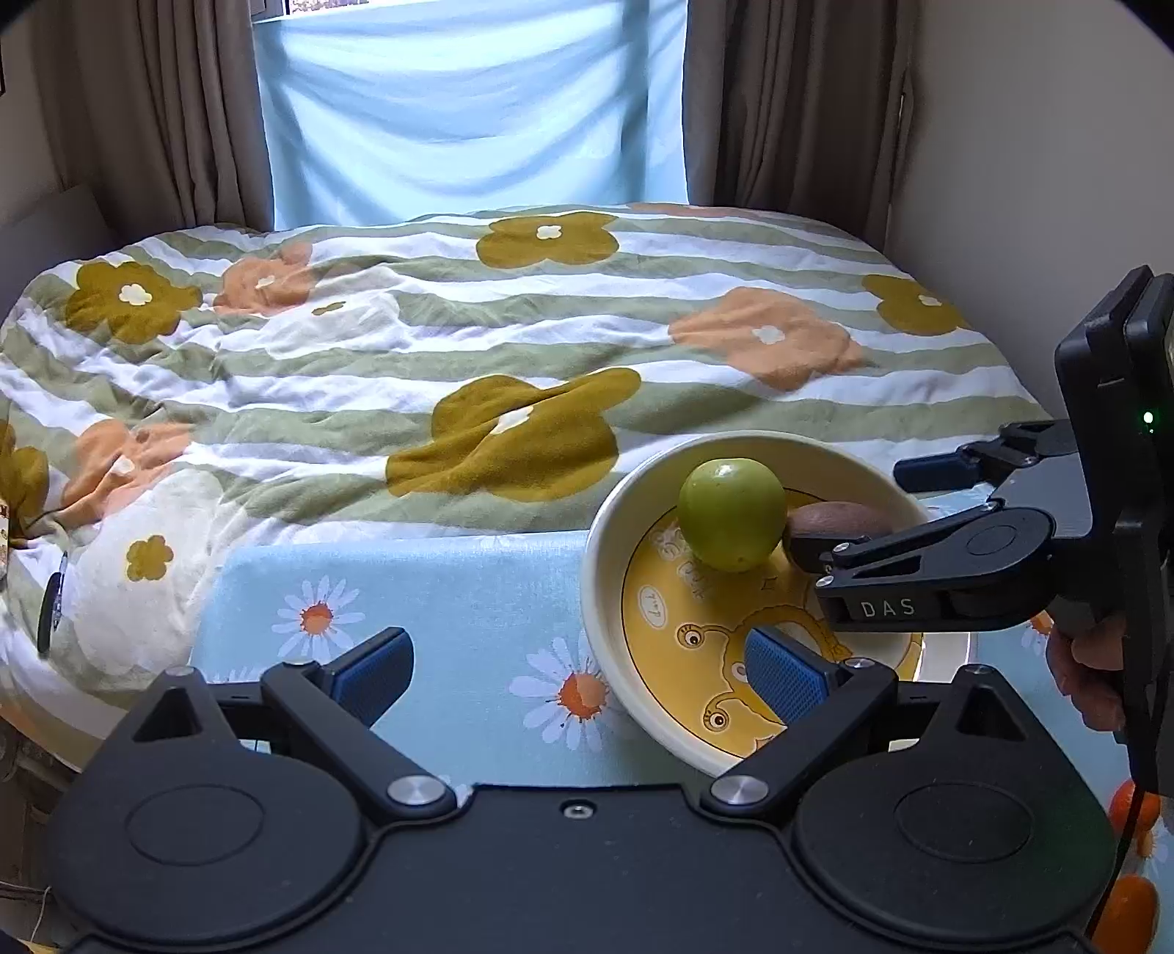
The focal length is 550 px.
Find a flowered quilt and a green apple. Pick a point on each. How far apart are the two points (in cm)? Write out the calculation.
Flowered quilt: pixel (205, 392), depth: about 73.3 cm
Green apple: pixel (731, 505), depth: about 25.2 cm
Gap across the image: about 70.9 cm
Depth gap = 73.3 - 25.2 = 48.1 cm
Straight-line distance = sqrt(gap across the image^2 + depth gap^2) = sqrt(70.9^2 + 48.1^2) = 85.7 cm
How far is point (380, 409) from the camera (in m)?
0.68
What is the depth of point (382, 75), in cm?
100.4
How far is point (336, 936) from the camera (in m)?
0.04
